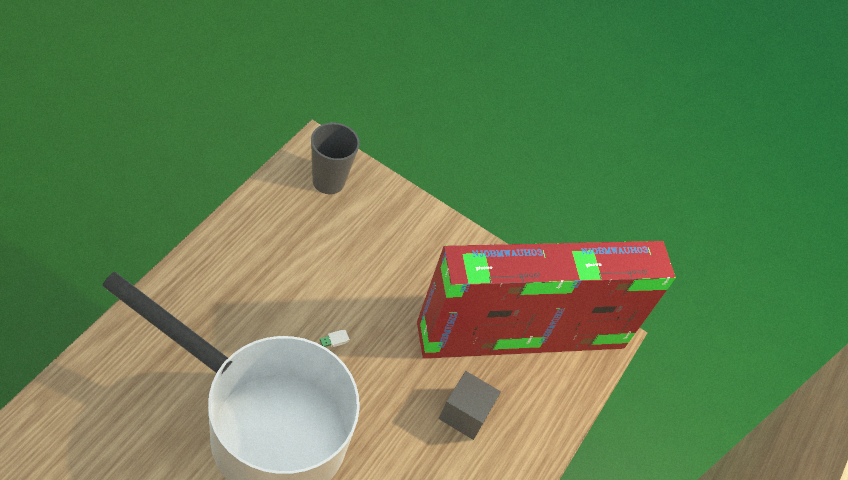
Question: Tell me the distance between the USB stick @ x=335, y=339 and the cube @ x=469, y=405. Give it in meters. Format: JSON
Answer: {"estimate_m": 0.20}

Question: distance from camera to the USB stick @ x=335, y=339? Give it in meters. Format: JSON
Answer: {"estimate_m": 1.27}

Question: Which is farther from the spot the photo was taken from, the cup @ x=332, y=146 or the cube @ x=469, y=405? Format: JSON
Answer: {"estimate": "cup"}

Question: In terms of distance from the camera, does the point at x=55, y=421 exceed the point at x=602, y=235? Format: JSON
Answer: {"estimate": false}

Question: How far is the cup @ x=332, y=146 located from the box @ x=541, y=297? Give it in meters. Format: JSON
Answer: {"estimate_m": 0.40}

